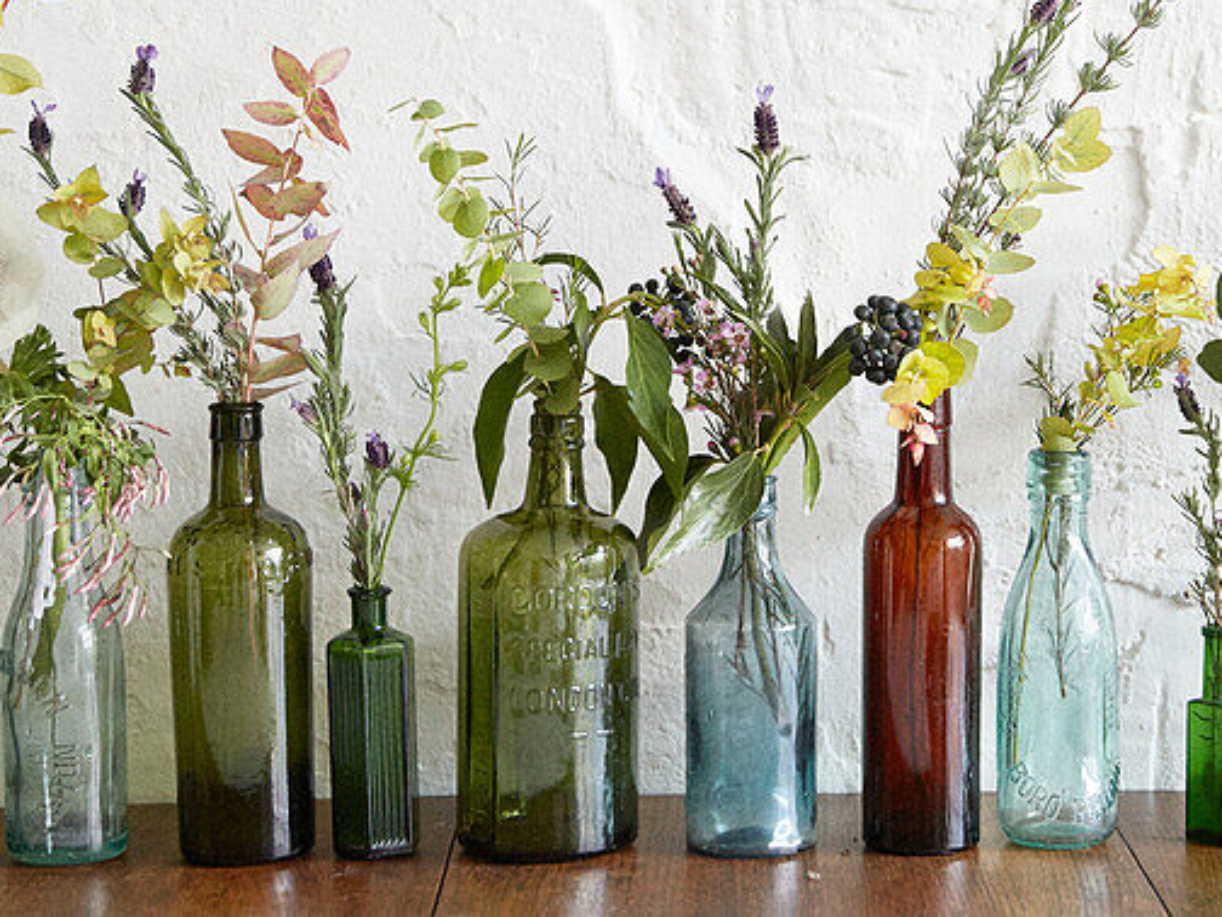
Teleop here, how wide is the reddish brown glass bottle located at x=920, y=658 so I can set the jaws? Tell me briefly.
Close to 0.06 m.

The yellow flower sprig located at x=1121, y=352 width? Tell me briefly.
0.06 m wide.

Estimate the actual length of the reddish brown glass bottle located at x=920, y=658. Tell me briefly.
0.25 m end to end.

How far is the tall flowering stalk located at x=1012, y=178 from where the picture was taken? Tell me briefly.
1.63 m.

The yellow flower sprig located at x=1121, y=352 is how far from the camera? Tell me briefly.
Somewhere near 1.64 m.

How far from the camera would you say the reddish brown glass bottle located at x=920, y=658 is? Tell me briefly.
It's about 1.62 m away.

